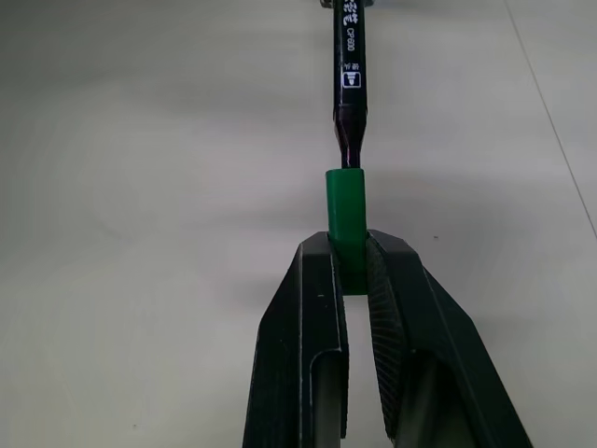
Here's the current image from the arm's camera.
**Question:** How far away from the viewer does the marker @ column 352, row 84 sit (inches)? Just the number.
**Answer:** 4.4

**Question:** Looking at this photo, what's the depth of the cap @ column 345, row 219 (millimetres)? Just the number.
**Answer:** 95

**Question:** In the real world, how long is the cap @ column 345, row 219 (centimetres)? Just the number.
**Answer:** 3.3

